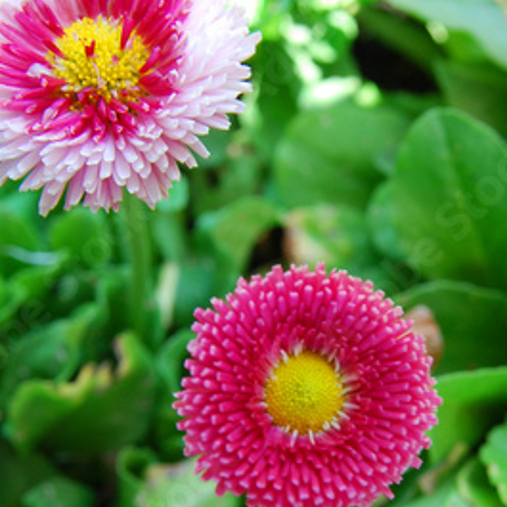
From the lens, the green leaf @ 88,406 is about 28 cm away.
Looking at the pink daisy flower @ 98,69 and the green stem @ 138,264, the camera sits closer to the pink daisy flower.
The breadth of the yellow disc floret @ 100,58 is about 1 cm.
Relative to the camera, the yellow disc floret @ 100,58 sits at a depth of 18 cm.
